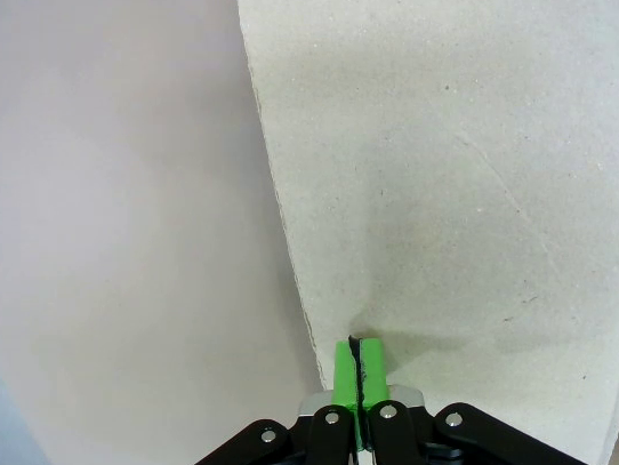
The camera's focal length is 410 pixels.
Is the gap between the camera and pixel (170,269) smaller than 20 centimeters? No.
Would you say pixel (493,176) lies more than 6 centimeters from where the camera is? Yes.
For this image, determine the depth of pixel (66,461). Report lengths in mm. 337 millimeters.
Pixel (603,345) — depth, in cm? 12.5 centimeters.
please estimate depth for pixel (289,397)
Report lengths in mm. 252 millimeters.
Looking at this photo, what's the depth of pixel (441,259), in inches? 5.2 inches.
